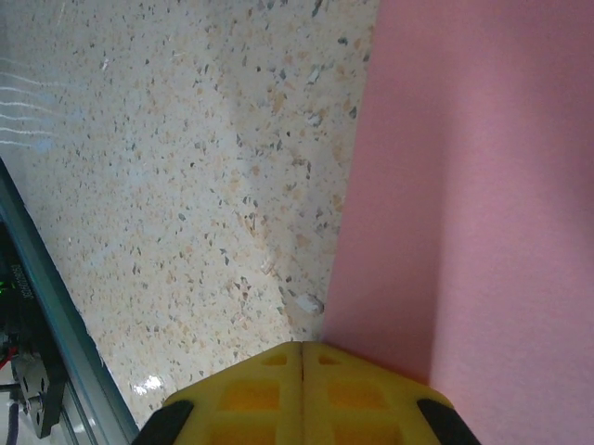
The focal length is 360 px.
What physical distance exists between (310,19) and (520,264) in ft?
0.24

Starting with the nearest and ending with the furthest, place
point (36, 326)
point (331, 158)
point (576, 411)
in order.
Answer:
point (576, 411), point (331, 158), point (36, 326)

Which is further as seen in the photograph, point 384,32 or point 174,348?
point 174,348

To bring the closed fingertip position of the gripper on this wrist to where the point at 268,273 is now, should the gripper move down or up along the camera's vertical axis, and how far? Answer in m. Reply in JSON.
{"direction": "up", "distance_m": 0.021}

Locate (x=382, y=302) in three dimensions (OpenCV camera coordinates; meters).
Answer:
(0.018, 0.017, 0.079)

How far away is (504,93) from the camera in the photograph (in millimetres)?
61

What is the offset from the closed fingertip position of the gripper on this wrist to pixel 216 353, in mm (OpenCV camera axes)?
(-29, 9, 32)

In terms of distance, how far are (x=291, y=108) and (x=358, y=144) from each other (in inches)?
0.98

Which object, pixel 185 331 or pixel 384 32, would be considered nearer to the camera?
pixel 384 32

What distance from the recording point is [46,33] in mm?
227

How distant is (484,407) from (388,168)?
0.05 meters

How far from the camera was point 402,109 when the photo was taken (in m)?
0.07

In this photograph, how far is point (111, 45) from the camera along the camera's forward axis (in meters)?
0.17

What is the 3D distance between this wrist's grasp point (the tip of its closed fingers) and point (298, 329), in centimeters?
0.9

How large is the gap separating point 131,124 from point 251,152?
3.18 inches

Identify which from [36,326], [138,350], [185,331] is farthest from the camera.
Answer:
[36,326]

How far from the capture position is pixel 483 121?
6.3 cm

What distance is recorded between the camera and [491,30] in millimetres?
61

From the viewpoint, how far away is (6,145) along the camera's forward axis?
318 mm

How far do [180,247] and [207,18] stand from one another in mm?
80

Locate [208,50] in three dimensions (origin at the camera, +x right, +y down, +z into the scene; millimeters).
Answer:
(-29, -57, 118)

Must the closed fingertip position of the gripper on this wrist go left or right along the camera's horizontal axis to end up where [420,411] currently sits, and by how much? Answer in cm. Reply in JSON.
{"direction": "right", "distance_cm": 1.9}

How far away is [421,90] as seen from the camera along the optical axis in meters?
0.07

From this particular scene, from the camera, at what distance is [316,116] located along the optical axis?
9.0 centimetres

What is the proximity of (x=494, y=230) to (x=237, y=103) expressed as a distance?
8.0cm

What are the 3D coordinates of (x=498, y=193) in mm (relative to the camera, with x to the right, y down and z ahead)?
(35, -6, 63)

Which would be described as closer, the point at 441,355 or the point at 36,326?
the point at 441,355
